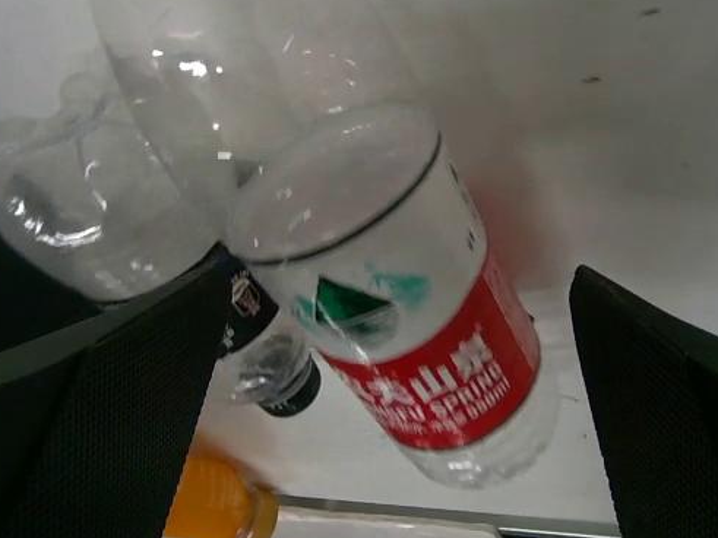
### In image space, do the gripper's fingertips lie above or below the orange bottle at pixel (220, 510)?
above

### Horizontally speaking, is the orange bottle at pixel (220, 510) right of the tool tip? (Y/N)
N

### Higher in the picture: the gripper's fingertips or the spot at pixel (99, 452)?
the gripper's fingertips

